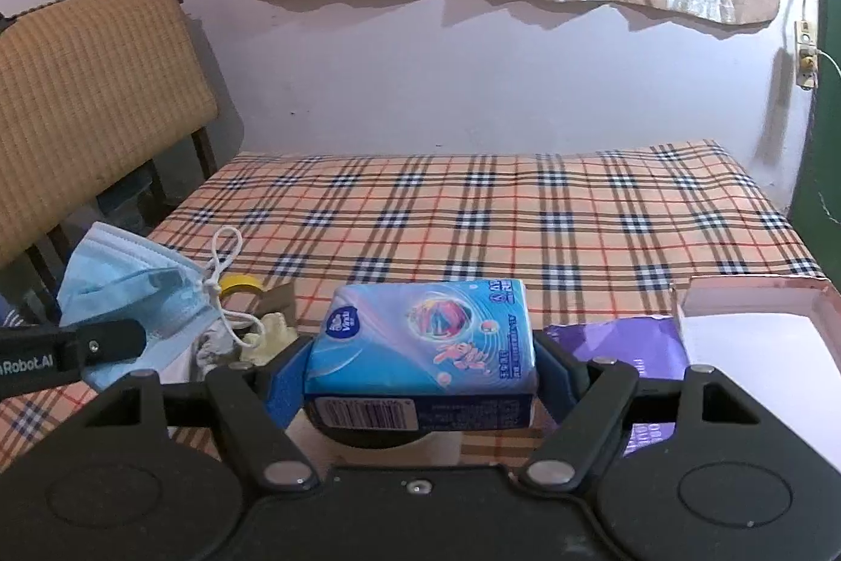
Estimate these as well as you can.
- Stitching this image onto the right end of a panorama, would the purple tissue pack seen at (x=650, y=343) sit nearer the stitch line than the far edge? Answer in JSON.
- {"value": "no"}
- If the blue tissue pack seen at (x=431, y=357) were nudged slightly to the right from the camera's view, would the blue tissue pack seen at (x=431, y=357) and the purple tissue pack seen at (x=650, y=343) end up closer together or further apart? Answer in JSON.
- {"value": "closer together"}
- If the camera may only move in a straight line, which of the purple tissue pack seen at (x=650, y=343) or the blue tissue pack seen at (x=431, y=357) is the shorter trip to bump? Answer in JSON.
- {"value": "the blue tissue pack"}
